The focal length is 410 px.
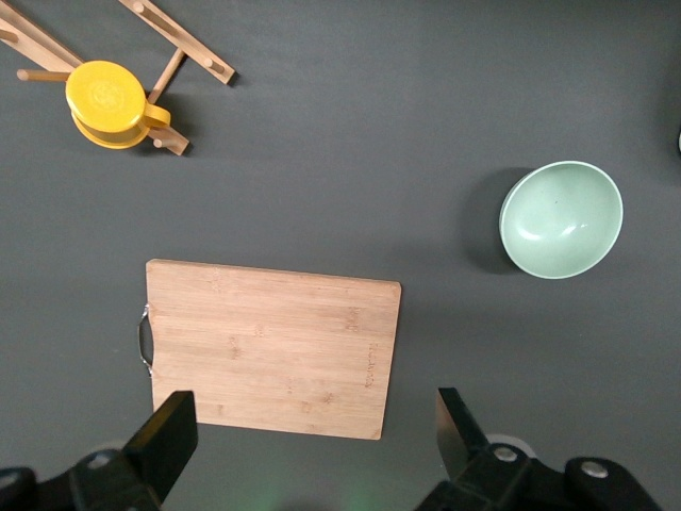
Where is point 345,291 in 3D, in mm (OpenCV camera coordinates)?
(2, 40, 527)

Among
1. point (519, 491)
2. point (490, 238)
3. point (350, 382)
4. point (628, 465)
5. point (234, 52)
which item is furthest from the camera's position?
point (628, 465)

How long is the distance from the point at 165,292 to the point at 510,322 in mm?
456

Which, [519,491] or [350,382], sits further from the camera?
[350,382]

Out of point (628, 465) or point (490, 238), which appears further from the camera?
point (628, 465)

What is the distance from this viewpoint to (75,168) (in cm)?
50.9

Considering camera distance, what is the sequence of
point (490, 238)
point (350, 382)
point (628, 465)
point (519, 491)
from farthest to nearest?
point (628, 465)
point (350, 382)
point (490, 238)
point (519, 491)

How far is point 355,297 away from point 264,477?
13.00 inches

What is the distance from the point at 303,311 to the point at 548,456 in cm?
42.3

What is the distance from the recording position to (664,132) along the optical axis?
1.566ft

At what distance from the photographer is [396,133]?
486 mm

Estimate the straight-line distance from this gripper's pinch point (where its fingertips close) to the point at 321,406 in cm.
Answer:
43.7

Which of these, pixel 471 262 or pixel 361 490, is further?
pixel 361 490

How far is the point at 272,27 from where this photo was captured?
45.9 cm

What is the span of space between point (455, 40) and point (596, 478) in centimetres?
47.3

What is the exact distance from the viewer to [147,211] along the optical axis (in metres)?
0.521

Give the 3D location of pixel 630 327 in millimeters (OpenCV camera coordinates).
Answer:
(381, 90, 544)

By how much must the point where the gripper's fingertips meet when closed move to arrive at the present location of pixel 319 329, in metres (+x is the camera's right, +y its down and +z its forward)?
(-0.021, 0.029, 0.379)

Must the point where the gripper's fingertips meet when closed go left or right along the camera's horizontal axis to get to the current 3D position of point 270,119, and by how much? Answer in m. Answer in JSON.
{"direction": "left", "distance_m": 0.076}

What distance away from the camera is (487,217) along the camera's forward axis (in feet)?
1.674

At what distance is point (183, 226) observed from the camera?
524 mm

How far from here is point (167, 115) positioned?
433 millimetres

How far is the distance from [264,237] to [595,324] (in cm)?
45.0

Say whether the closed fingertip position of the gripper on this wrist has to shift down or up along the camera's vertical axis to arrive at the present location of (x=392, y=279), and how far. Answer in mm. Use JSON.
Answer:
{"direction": "up", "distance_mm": 37}

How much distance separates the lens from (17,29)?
441 mm

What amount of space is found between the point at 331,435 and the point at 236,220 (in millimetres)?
332

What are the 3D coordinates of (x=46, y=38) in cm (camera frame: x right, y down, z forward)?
(-32.9, -24.5, 45.3)
